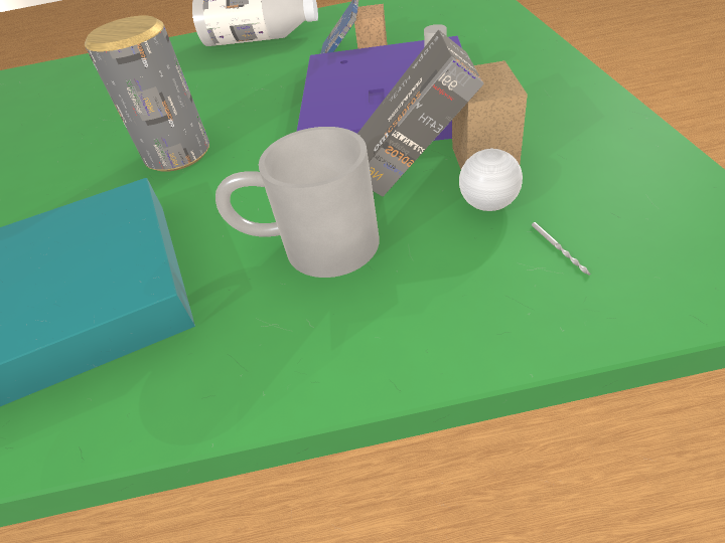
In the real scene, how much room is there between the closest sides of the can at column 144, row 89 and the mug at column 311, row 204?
14 cm.
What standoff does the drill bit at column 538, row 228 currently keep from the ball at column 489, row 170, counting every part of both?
2 cm.
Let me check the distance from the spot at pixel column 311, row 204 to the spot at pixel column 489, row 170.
13 cm.
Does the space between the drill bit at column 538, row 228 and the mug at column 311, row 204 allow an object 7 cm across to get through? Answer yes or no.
Yes.
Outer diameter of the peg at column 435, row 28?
2 cm.
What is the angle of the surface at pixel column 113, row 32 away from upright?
90°.
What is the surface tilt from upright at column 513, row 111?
0°.
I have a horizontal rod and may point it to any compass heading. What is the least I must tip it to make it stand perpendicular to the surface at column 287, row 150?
0°.
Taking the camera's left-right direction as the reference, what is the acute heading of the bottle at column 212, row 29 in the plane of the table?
3°.
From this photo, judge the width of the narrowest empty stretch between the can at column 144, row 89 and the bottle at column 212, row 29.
22 cm.
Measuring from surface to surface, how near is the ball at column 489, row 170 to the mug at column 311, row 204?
7 cm.
